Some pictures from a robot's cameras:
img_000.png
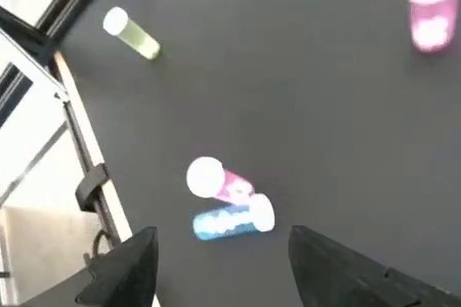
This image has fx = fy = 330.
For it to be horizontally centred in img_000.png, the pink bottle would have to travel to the left.
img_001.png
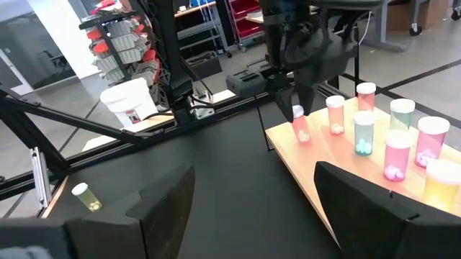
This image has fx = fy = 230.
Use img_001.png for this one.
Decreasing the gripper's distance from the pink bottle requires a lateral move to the right.
